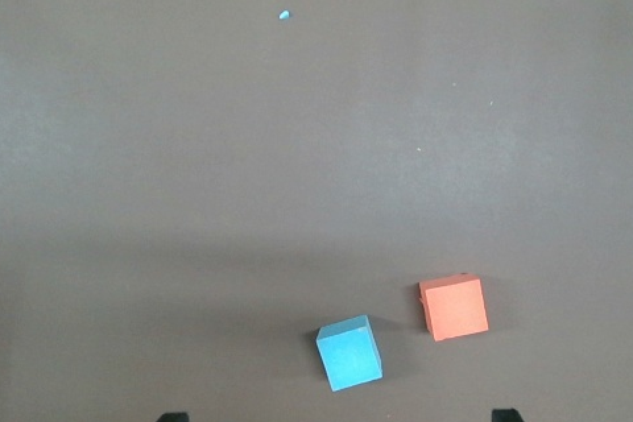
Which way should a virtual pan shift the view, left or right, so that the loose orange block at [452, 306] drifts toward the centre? right
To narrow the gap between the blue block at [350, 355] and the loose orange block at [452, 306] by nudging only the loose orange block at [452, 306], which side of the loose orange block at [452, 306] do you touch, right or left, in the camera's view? right
